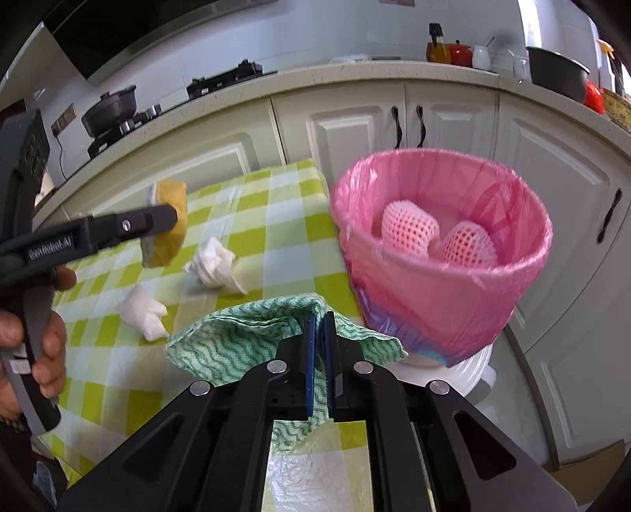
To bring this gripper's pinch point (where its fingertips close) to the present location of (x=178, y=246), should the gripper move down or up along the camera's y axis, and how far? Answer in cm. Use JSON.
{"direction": "up", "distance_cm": 4.7}

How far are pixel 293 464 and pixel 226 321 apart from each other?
123 mm

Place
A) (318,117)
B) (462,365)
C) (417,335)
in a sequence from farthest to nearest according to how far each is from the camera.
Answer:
1. (318,117)
2. (462,365)
3. (417,335)

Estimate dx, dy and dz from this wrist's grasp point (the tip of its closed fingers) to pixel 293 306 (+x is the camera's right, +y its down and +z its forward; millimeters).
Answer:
(-13, -13, -9)

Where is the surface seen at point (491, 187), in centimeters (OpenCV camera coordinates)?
(23.1, -9.7, 25.0)

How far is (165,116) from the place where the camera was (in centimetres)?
36.9

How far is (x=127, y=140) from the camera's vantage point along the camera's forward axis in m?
0.375

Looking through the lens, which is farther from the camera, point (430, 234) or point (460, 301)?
point (430, 234)

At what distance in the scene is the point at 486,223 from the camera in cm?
28.8

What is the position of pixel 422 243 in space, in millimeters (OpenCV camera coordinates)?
(128, -20, 278)

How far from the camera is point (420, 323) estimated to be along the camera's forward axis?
0.187 m

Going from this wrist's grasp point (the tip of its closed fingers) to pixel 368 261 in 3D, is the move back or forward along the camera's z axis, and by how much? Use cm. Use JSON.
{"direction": "forward", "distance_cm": 6.2}

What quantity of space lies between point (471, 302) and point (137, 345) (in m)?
0.349

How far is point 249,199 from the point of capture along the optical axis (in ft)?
1.365

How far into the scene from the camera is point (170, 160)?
46.6cm

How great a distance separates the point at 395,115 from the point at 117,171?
700 mm

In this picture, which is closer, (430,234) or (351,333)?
(351,333)

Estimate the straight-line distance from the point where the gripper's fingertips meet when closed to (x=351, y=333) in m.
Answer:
0.022

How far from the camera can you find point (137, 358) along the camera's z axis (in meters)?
0.214

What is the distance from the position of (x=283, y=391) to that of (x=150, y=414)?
0.709 ft

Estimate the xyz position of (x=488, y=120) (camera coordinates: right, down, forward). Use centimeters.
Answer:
(47.4, -38.9, 46.4)

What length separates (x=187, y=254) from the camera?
0.334 metres

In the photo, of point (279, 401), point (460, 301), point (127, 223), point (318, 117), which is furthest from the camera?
point (318, 117)

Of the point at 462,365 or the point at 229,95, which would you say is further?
the point at 229,95

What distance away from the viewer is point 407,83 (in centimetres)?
41.0

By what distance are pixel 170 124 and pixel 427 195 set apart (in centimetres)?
51.4

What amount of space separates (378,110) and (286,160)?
9.54 inches
